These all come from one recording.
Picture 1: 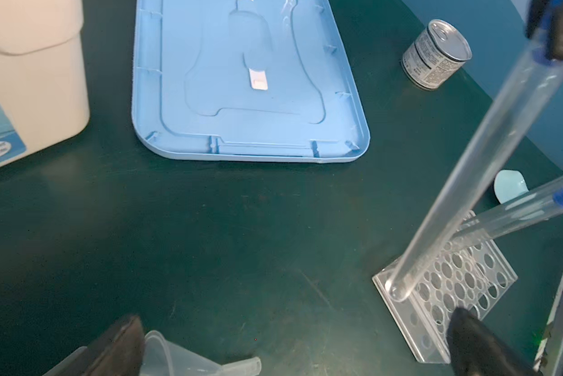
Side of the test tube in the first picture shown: right.
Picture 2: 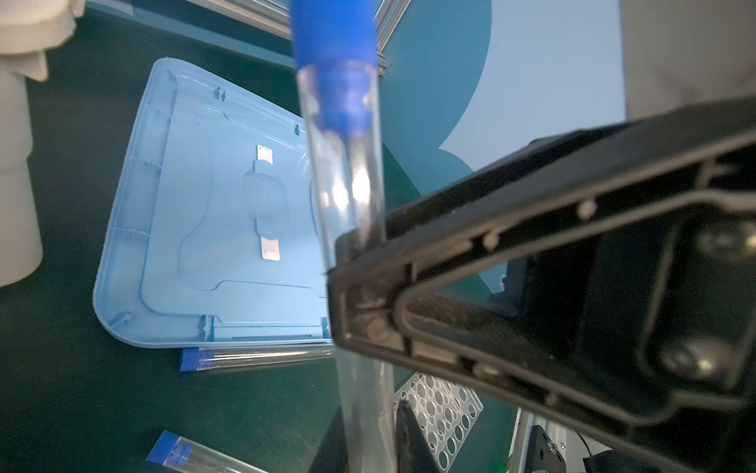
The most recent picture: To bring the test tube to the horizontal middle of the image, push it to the right.
